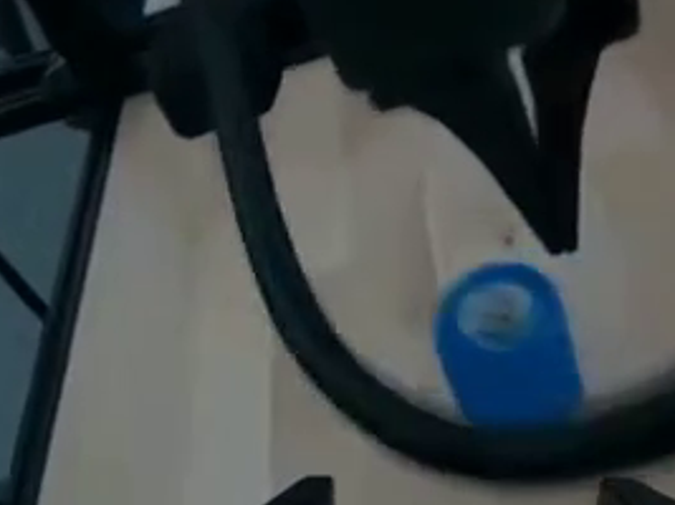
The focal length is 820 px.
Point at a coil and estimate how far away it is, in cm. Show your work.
Position in the image: (509, 344)
Opposite edges: (440, 360), (569, 333)
Size in the image = sqrt((569 - 440)**2 + (360 - 333)**2) = 132 px
Actual size ~ 4.8 cm
Distance = focal length * actual size / size in the image = 820 * 4.8 / 132 = 29.8 cm
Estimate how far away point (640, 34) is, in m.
0.477
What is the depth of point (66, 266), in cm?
49.4
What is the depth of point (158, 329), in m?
0.438
